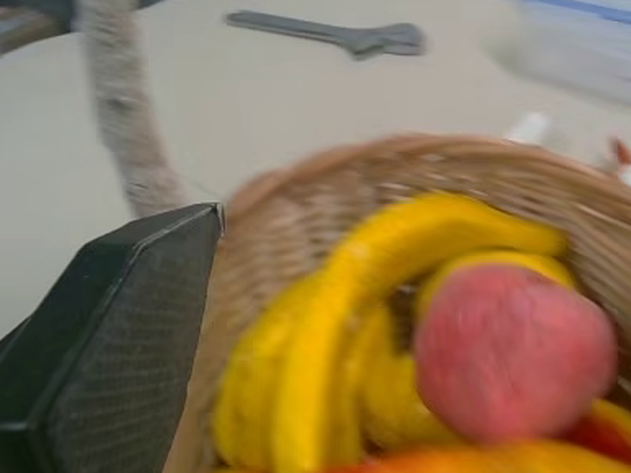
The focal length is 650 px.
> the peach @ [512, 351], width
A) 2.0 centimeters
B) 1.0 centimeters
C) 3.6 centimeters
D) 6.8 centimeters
D
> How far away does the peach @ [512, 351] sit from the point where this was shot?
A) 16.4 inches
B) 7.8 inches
B
